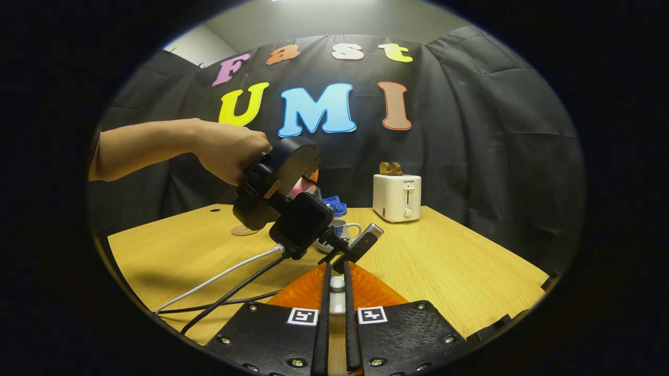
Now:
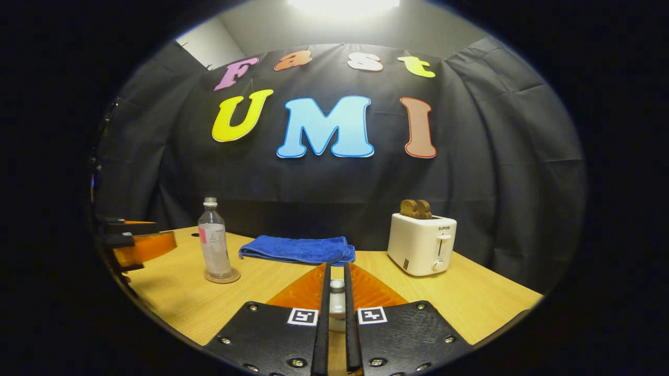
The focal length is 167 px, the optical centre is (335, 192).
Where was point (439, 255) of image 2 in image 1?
[408, 203]
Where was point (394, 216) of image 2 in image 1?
[374, 176]
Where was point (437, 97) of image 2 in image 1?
[414, 79]
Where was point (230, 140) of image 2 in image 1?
[236, 127]
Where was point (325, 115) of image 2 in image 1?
[315, 100]
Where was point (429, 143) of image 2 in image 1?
[405, 118]
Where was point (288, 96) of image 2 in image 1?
[282, 87]
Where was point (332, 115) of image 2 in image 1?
[320, 100]
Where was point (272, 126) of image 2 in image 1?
[271, 113]
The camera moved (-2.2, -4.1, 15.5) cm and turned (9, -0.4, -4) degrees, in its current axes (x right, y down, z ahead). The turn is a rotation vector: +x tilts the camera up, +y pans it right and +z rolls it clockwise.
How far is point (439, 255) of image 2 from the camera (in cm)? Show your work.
Same point in image 1: (408, 203)
Lens distortion: too large to triangulate
Depth by eye ≈ 31.8 cm
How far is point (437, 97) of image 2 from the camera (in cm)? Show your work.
Same point in image 1: (414, 79)
Lens distortion: too large to triangulate
Depth by eye ≈ 57.5 cm
